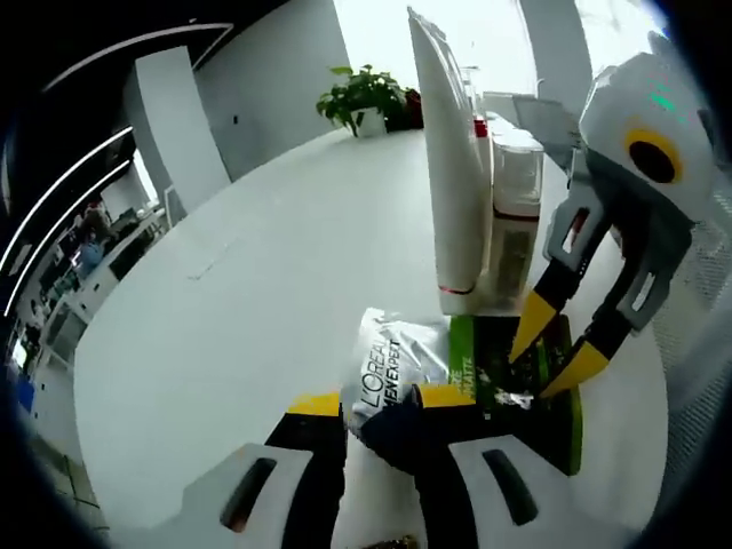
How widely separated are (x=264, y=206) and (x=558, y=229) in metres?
0.53

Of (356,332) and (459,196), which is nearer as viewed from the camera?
(459,196)

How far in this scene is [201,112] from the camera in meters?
1.78

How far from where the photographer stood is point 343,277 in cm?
24.0

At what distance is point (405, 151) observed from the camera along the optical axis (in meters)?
0.59

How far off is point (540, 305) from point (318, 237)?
27.1 cm

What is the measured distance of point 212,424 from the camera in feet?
0.45

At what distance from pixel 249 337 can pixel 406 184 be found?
335 mm

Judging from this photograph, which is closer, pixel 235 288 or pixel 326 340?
pixel 326 340

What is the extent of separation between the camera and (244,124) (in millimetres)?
2377

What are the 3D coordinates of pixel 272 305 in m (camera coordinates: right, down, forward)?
(-0.099, 0.031, 0.230)

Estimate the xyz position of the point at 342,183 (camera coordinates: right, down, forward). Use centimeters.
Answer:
(-5.9, -18.6, 47.0)

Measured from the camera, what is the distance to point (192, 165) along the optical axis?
6.219 ft

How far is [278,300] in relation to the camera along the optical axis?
9.29 inches

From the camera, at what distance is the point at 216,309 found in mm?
248

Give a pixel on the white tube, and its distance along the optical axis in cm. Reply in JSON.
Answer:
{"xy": [448, 172], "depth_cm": 9.8}

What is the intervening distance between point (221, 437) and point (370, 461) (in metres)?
0.12

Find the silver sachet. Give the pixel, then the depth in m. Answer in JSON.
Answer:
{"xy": [395, 364], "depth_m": 0.156}

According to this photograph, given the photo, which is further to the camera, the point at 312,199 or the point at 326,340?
the point at 312,199
